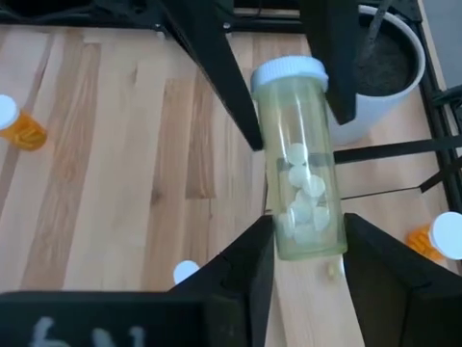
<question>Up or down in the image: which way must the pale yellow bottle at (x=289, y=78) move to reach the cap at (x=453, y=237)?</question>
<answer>Down.</answer>
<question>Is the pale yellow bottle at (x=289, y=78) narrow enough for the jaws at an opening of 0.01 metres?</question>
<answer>No.</answer>
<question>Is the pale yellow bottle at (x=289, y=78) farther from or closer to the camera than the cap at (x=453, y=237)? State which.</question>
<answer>Closer.</answer>
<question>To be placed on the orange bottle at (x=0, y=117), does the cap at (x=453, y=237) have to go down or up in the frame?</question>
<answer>Up.</answer>
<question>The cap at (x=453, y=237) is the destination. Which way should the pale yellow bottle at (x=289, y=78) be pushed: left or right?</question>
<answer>Right.</answer>
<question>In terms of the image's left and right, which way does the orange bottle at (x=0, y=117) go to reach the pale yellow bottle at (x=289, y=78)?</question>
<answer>Right.</answer>
